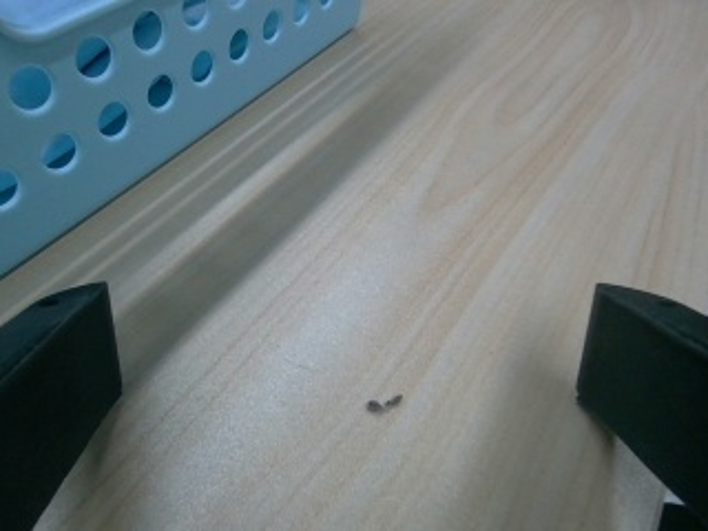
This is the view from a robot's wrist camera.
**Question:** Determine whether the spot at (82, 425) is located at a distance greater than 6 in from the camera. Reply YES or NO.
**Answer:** NO

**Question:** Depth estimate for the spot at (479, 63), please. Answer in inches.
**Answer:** 7.2 in

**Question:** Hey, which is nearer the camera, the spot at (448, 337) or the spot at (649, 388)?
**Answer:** The spot at (649, 388)

